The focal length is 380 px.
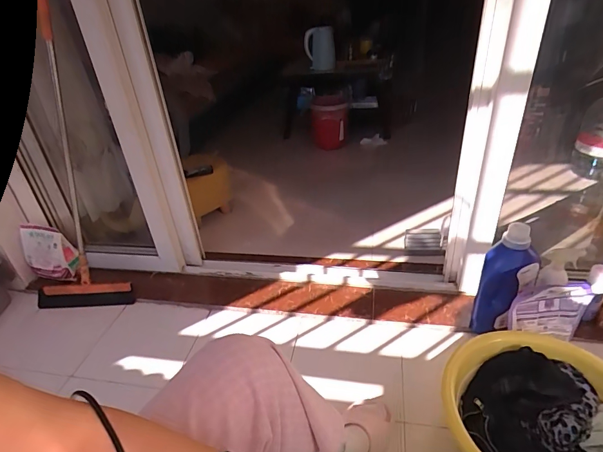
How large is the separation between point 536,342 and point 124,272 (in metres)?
1.300

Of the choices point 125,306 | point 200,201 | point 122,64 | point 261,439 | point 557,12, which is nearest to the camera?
point 261,439

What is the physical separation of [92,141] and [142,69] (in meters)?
0.424

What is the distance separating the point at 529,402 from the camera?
31.41 inches

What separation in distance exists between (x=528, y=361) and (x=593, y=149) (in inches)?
48.06

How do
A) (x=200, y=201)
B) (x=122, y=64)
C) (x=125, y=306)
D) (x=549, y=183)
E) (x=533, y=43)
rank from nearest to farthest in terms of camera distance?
(x=533, y=43)
(x=122, y=64)
(x=125, y=306)
(x=200, y=201)
(x=549, y=183)

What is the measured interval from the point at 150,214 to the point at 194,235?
0.613 feet

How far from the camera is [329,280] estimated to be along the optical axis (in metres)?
1.288

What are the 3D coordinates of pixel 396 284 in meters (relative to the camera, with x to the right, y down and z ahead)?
(0.310, 0.192, 1.244)

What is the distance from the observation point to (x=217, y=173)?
4.958 ft

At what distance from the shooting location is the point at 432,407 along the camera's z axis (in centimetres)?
91.1

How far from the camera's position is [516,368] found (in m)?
0.858

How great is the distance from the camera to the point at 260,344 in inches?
21.06

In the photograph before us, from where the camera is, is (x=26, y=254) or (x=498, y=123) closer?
(x=498, y=123)

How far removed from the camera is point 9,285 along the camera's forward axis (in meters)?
1.296

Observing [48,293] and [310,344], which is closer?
[310,344]

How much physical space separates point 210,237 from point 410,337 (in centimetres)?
94.1

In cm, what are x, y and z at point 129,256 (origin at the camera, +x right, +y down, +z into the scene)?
(-62.1, 11.0, 137.3)

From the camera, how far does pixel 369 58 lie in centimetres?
207.4

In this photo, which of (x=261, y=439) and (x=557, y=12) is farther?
(x=557, y=12)

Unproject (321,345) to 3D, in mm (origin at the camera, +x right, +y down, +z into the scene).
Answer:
(58, 343, 1092)

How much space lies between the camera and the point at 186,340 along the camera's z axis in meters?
1.158

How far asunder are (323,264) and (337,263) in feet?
0.178
